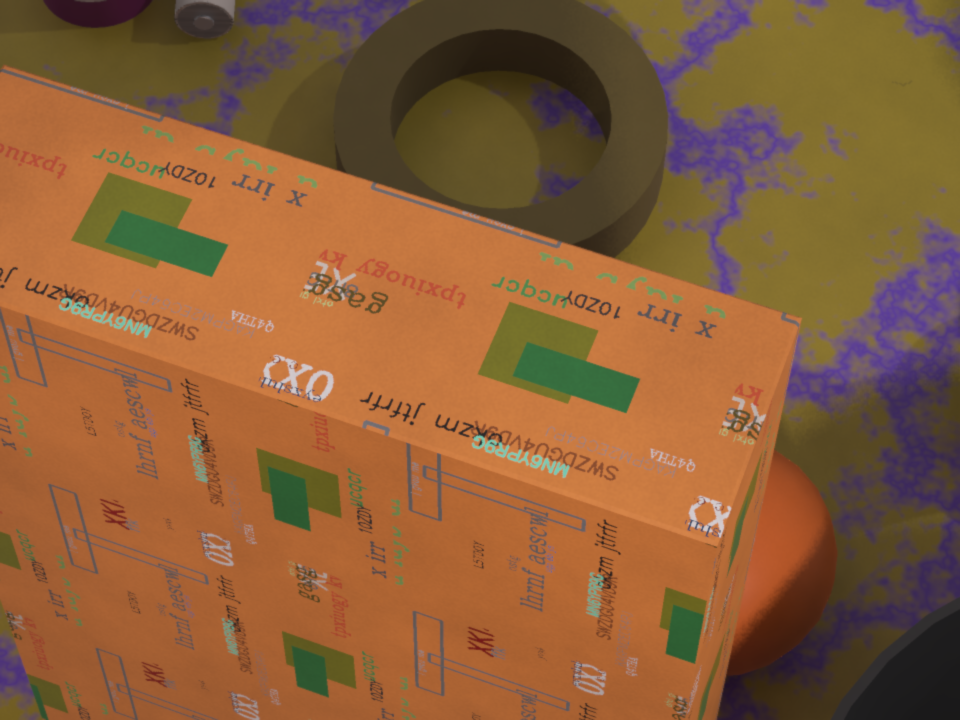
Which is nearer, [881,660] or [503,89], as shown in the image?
[881,660]

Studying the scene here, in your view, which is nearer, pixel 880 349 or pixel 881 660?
pixel 881 660

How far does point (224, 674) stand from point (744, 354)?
0.204m

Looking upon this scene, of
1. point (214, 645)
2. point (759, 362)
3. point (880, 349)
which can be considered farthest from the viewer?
point (880, 349)

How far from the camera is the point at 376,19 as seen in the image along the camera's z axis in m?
0.944

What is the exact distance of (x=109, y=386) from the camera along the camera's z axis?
57.0 centimetres

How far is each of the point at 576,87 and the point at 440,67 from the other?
49 millimetres

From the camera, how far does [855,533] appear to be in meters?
0.838

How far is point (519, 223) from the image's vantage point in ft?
2.852

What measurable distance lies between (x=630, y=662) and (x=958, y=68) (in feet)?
1.342

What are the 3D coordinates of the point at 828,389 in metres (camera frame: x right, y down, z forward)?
(0.116, 0.010, 0.865)

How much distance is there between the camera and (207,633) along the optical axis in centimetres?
66.9

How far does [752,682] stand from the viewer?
0.811 meters

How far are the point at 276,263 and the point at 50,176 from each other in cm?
5.6

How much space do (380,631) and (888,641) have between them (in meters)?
0.245

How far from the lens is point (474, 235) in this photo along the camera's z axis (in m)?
0.566

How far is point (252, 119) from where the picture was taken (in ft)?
3.020

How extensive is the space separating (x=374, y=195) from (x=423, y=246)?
0.057 ft

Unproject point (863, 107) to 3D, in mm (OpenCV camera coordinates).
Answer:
(136, -90, 925)

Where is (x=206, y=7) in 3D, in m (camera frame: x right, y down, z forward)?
(-0.097, -0.125, 0.923)

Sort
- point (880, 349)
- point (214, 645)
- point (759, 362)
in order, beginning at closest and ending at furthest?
1. point (759, 362)
2. point (214, 645)
3. point (880, 349)

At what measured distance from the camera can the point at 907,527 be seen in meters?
0.839

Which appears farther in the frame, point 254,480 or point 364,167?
point 364,167
